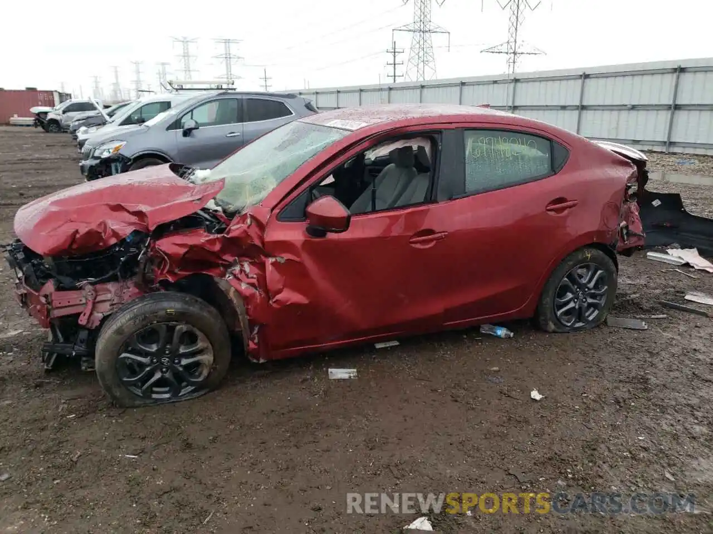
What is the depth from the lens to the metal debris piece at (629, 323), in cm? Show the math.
Edge pixels: (606, 321), (647, 326)
Actual size parallel to the image plane ≈ 34.5 cm
Size in pixels = √((647 - 606)² + (326 - 321)²) = 41 px
Focal length ≈ 560 px
Distance from the camera = focal length × actual size / size in pixels = 560 × 34.5 / 41 = 471.2 cm
